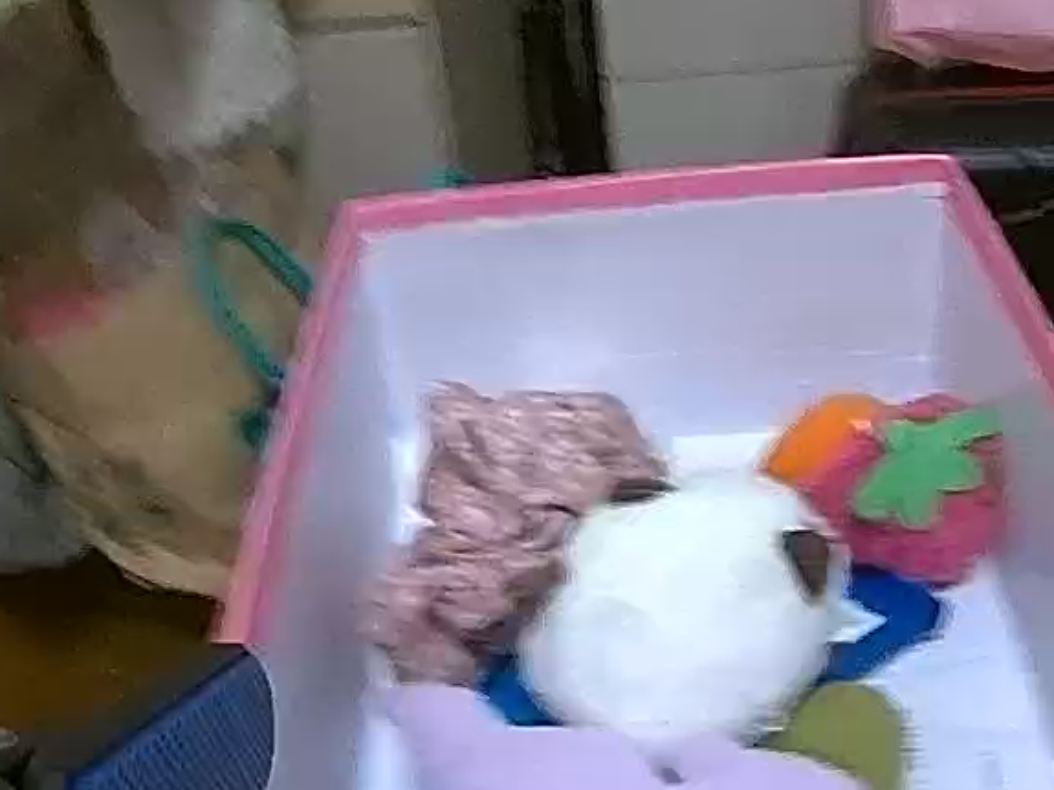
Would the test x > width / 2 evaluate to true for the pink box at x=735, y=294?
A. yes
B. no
A
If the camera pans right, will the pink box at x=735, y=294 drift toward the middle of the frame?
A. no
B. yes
B
